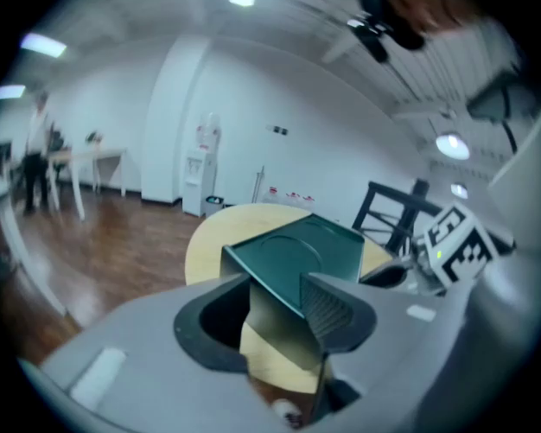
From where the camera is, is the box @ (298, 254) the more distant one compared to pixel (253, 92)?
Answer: no
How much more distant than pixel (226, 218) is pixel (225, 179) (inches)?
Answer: 57.5
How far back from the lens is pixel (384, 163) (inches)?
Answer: 85.2
